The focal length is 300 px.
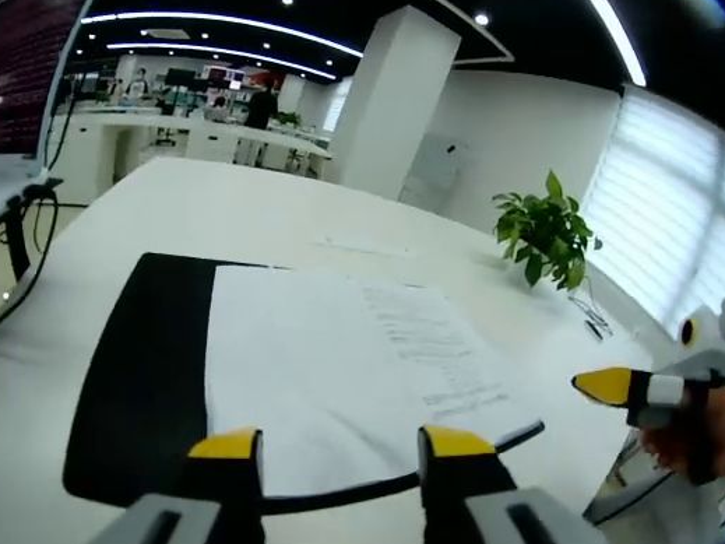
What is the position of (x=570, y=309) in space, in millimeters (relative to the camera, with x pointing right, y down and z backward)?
(797, 123, -908)

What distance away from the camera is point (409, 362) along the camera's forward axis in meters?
0.309

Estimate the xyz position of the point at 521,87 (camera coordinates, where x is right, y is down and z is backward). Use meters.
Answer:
(1.857, -2.151, -2.524)

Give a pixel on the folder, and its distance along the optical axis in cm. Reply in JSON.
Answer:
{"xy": [144, 367], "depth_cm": 18.6}

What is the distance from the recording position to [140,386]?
6.66 inches

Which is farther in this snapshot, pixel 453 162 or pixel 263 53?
pixel 263 53

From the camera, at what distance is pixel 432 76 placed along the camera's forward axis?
2.507 m

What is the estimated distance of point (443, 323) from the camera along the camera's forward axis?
41.7 cm

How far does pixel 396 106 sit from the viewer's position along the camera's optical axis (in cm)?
258.0

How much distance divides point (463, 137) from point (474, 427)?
3.669 metres

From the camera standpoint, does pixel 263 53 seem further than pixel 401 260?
Yes

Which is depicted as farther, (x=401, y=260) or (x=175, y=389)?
(x=401, y=260)

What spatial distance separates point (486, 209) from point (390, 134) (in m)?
1.249

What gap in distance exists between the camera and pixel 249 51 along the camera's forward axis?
15.731ft

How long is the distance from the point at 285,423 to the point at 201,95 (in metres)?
5.623

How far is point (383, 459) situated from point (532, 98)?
11.673 ft

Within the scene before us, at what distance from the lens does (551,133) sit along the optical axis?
2239 mm

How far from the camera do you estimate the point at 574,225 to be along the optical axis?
0.762m
